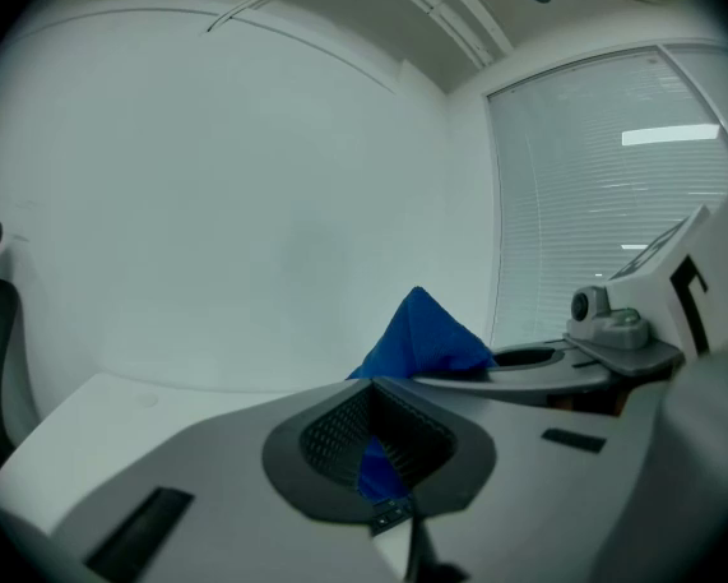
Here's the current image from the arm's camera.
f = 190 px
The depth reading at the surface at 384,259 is 73.1 centimetres.
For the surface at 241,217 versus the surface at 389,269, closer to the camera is the surface at 241,217.
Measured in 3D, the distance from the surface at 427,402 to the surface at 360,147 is 84.0 centimetres.
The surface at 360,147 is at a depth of 64.4 centimetres.
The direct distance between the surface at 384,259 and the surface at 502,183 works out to 69.8 centimetres.
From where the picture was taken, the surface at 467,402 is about 6.8 centimetres away.
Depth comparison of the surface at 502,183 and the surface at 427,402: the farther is the surface at 502,183.
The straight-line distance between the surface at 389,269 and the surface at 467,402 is 69.2 centimetres.
